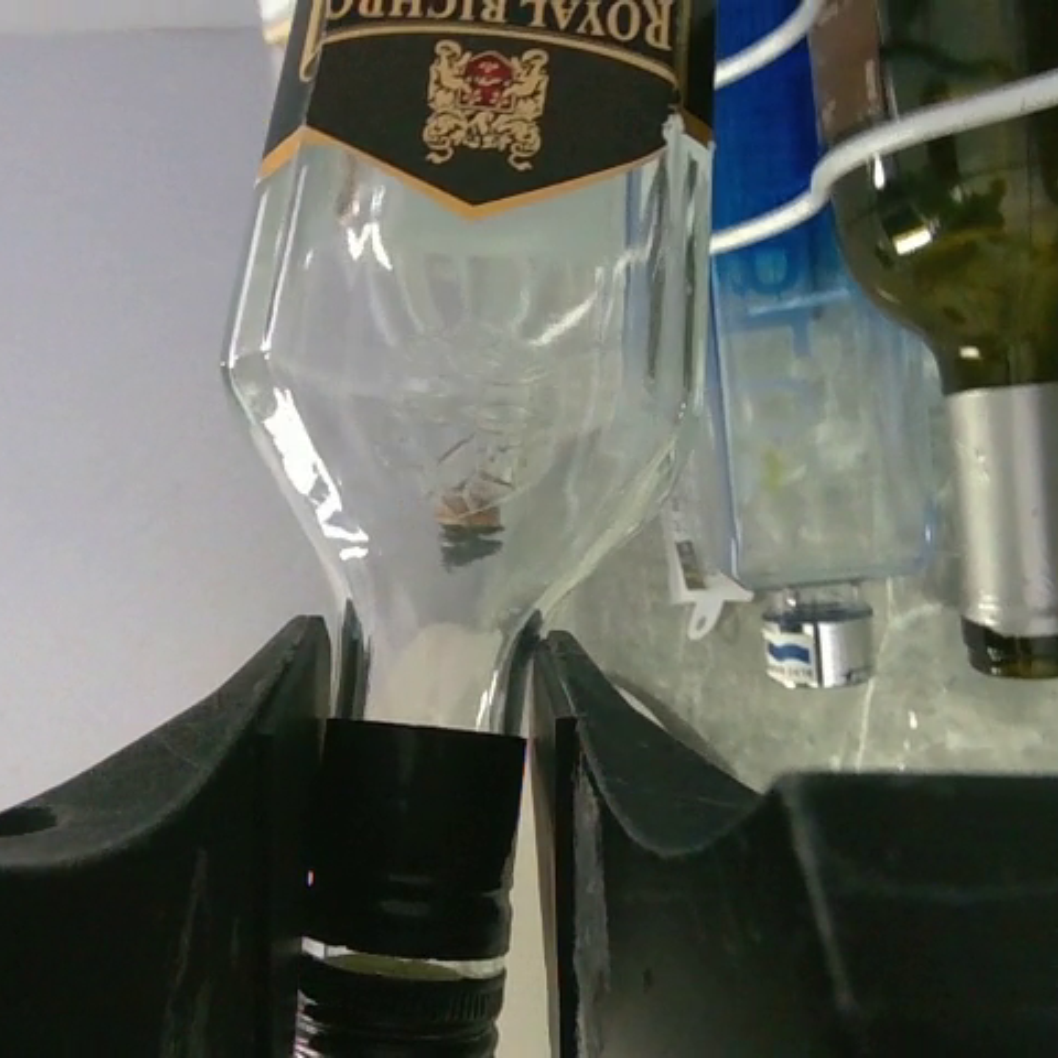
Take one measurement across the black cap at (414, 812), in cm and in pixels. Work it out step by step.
True size ~ 2.7 cm
Edges: (402, 954), (422, 728)
Size in pixels = sqrt((422 - 402)**2 + (954 - 728)**2) = 227 px
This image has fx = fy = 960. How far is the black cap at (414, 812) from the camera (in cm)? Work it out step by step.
Distance from the camera = focal length * true size / size in pixels = 960 * 2.7 / 227 = 11.4 cm
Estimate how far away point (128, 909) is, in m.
0.058
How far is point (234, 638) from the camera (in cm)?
70.0
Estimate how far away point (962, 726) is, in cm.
31.6
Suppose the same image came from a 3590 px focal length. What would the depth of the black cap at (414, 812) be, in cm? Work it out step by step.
Distance from the camera = focal length * true size / size in pixels = 3590 * 2.7 / 227 = 42.7 cm
